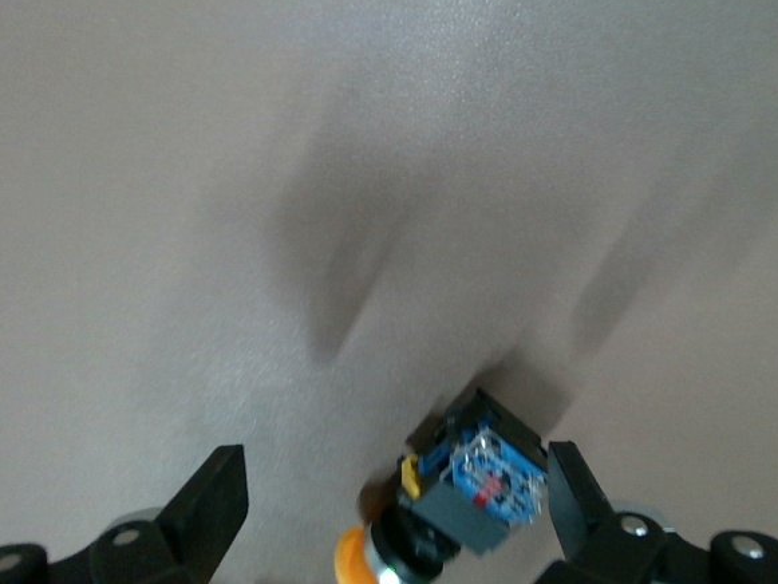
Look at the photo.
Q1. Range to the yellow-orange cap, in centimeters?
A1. 18.1

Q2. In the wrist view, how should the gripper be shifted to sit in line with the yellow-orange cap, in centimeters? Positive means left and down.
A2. [1.8, 4.6]

